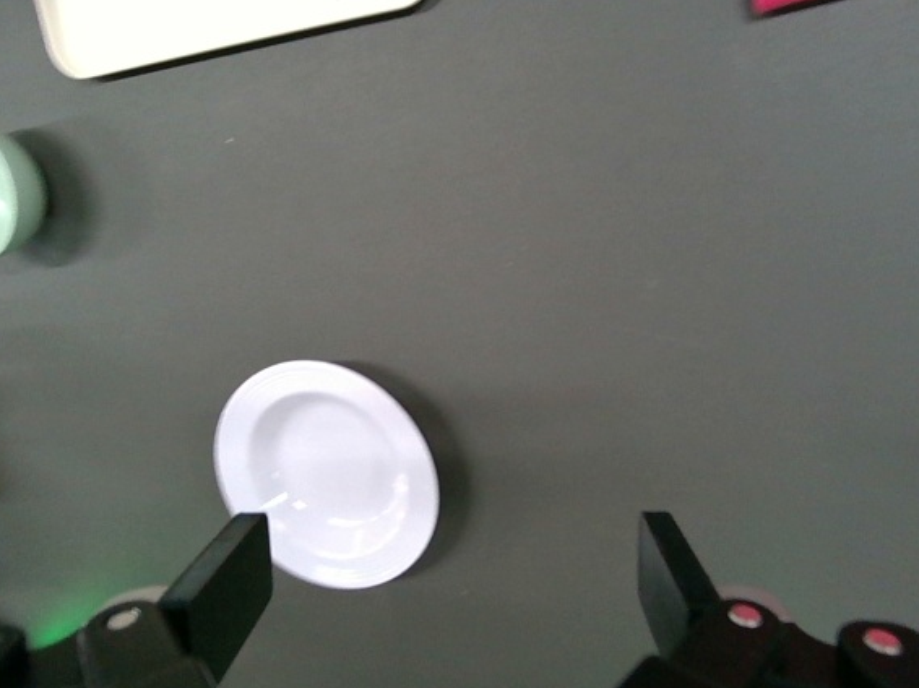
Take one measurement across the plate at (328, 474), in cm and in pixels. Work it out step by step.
Actual size ≈ 22.1 cm
Opposite edges: (247, 380), (410, 567)
Apparent size = sqrt((410 - 247)^2 + (567 - 380)^2) = 248 px
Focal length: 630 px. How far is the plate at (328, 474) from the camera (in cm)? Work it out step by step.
Depth = focal length * actual size / apparent size = 630 * 22.1 / 248 = 56.1 cm
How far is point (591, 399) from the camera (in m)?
0.512
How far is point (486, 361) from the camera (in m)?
0.530
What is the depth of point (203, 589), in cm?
11.6
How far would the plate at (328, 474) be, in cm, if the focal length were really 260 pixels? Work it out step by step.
Depth = focal length * actual size / apparent size = 260 * 22.1 / 248 = 23.2 cm
